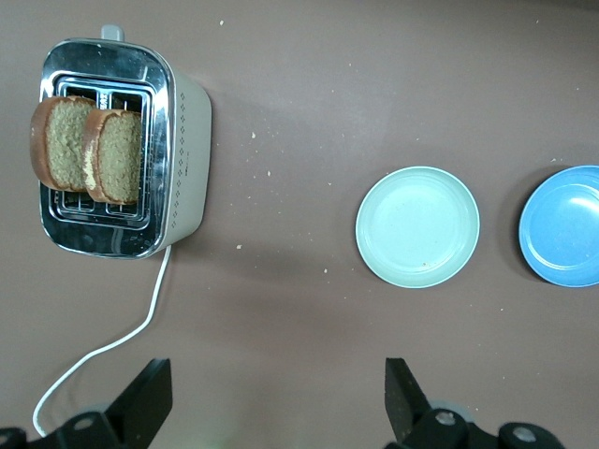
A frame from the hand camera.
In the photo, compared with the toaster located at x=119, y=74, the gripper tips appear lower.
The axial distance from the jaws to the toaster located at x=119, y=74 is 0.25 m.
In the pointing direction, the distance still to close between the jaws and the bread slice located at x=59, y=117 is 0.23 m.
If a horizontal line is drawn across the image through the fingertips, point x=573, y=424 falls below it.
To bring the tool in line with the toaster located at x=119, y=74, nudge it left.
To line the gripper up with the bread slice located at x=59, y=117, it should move 0.25 m to the left and 0.16 m up.
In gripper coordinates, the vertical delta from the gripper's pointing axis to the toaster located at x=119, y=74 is 0.21 m up.
